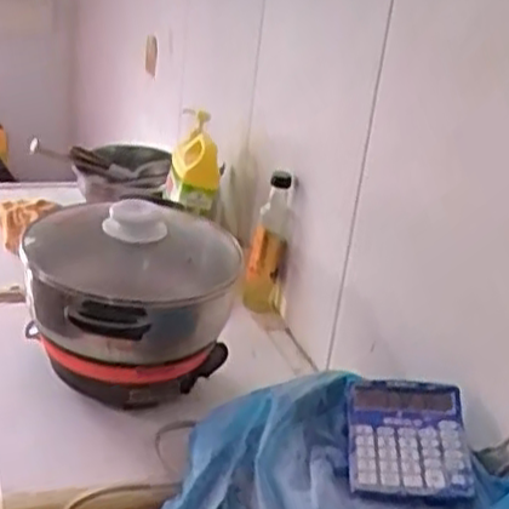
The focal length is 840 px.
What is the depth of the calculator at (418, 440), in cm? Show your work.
Edge pixels: (348, 451), (470, 451)
Actual span ≈ 12.6 cm
Apparent span = 470 - 348 = 122 px
Depth = focal length × actual span / apparent span = 840 × 12.6 / 122 = 86.8 cm
